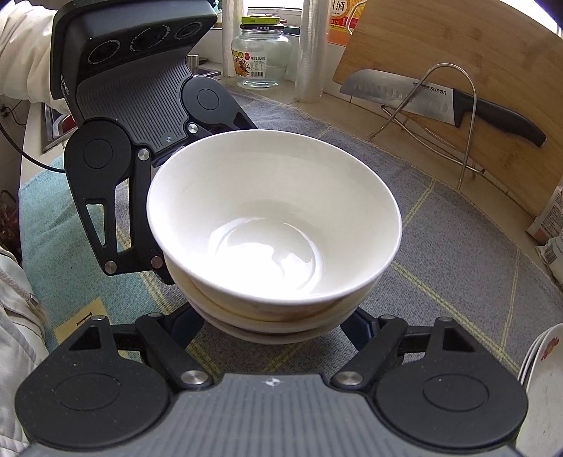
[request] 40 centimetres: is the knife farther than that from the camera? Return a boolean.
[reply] False
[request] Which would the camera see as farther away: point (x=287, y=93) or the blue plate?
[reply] Blue plate not visible.
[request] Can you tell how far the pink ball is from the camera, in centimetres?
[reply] Not found.
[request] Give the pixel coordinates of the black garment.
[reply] No black garment in this image.
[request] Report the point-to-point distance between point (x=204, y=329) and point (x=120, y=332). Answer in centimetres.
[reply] Around 8.2 centimetres.
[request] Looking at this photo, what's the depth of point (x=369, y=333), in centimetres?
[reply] Around 9.8 centimetres.
